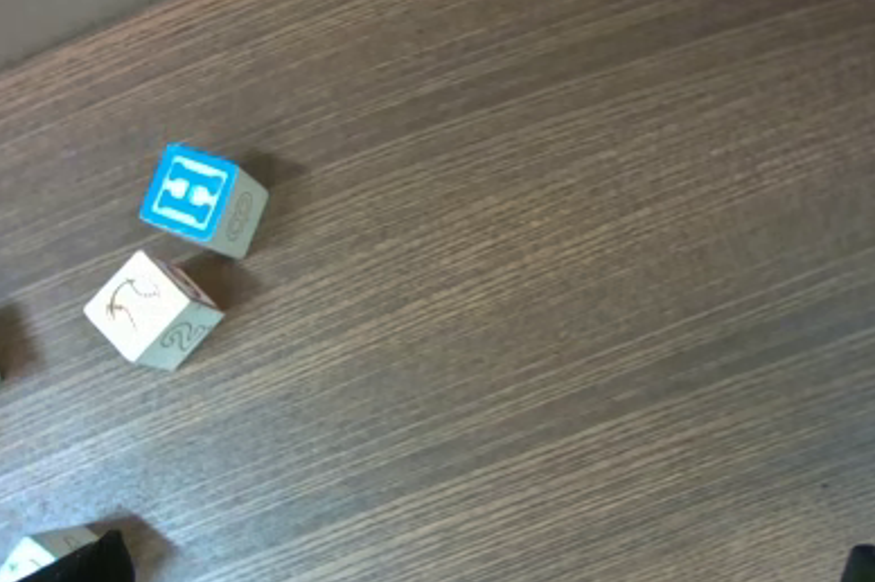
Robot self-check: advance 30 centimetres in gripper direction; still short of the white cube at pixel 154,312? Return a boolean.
false
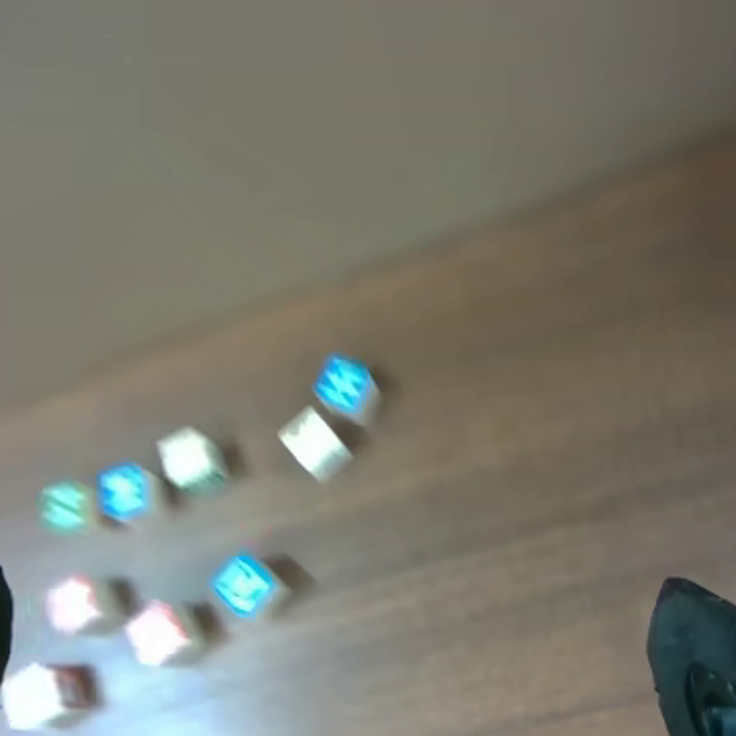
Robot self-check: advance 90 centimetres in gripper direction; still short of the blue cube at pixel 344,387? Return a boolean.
false
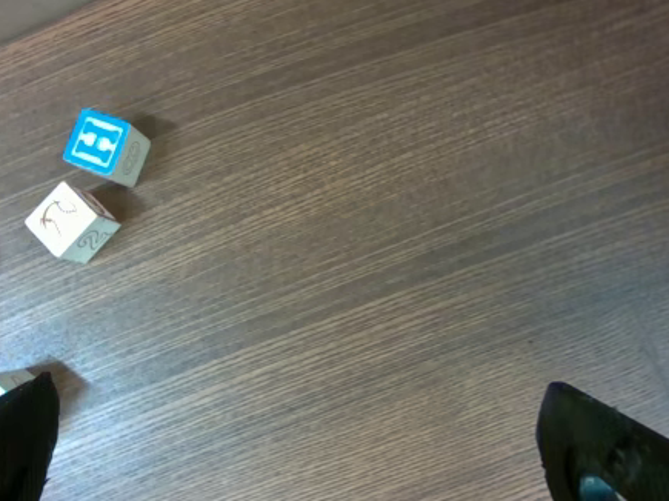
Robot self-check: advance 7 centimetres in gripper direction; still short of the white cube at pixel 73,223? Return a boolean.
true
